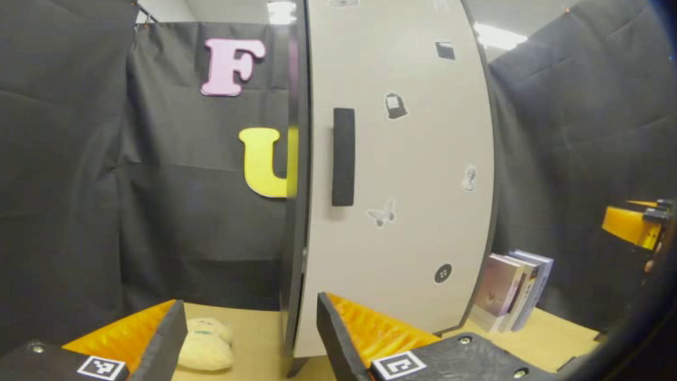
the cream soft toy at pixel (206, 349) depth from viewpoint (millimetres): 524
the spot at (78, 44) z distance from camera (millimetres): 638
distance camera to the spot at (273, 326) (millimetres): 832
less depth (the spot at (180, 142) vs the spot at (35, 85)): spot at (35, 85)
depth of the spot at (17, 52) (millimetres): 357
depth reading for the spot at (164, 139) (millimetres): 1073
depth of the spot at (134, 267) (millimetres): 996
